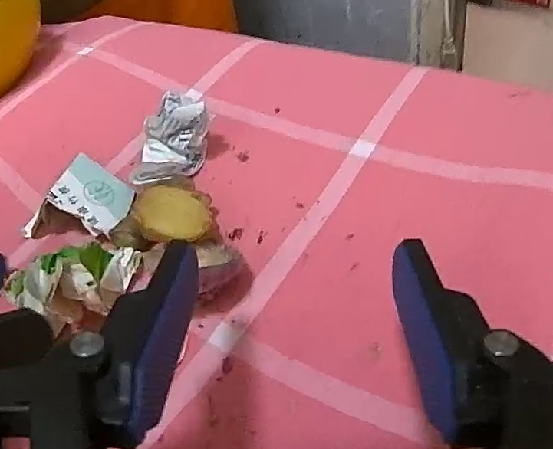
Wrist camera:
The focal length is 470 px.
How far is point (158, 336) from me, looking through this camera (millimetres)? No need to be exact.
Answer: 92
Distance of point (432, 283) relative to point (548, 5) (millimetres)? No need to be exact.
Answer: 1480
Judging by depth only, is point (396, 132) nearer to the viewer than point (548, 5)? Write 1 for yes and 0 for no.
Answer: 1
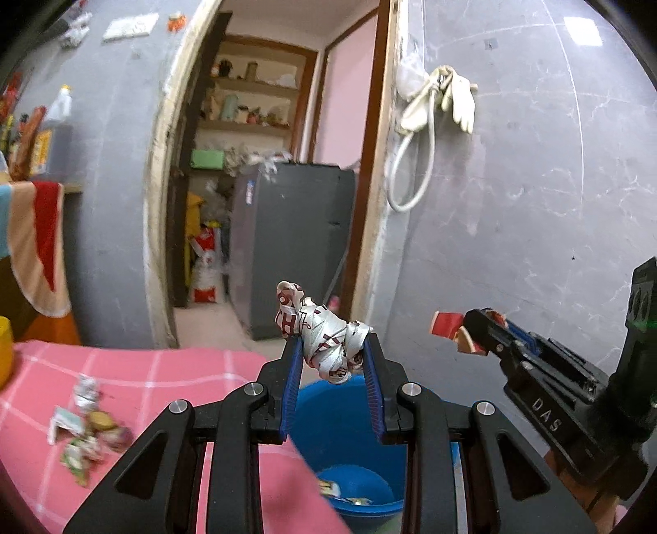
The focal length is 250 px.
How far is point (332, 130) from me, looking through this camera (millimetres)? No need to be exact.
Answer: 1432
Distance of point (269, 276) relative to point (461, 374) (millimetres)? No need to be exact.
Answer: 861
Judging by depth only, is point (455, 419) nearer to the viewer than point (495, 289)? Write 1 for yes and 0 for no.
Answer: 1
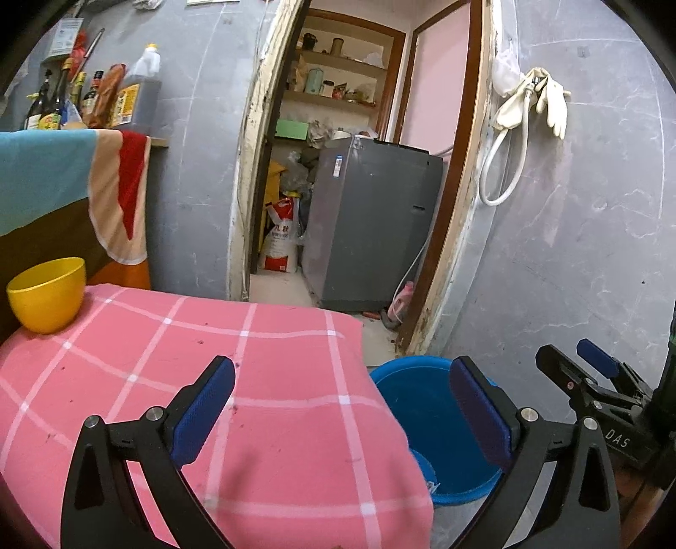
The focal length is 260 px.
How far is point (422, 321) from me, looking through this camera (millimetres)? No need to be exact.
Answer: 981
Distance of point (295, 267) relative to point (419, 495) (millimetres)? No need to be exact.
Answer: 1596
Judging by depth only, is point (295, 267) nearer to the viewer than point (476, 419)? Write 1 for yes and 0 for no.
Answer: 0
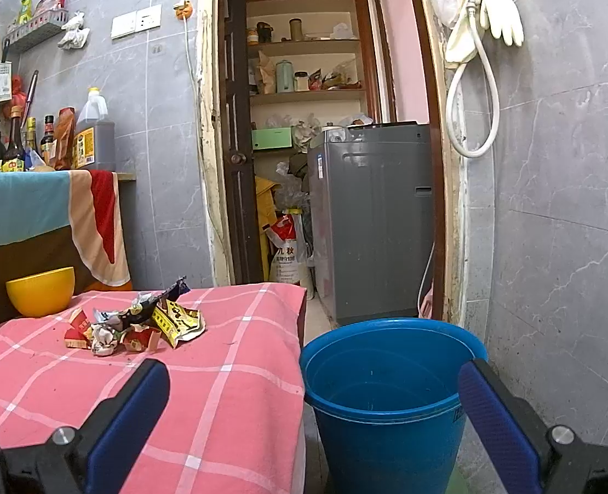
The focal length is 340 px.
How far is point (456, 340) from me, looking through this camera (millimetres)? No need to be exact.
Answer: 445
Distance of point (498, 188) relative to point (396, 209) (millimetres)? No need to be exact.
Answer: 471
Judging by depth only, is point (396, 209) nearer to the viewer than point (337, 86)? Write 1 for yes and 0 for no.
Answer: 1
